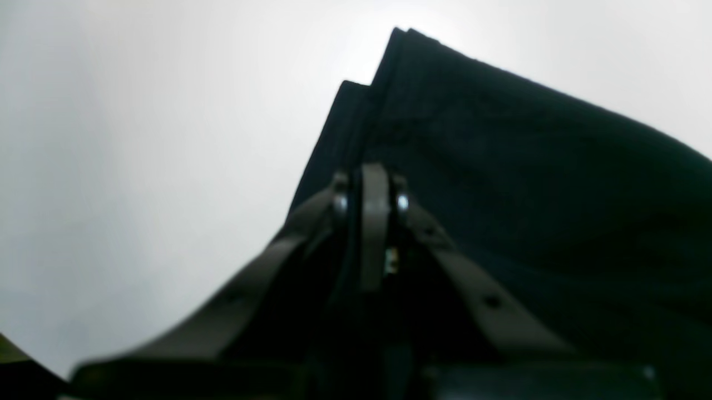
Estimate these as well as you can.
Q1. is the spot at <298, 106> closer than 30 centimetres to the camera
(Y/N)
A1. Y.

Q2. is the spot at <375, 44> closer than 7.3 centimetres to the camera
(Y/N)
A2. N.

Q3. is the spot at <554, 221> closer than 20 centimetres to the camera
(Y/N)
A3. Y.

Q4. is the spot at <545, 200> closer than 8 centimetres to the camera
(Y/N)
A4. N.

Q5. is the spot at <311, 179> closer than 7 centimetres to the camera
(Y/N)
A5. N.

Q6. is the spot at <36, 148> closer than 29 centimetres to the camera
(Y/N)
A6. Y.

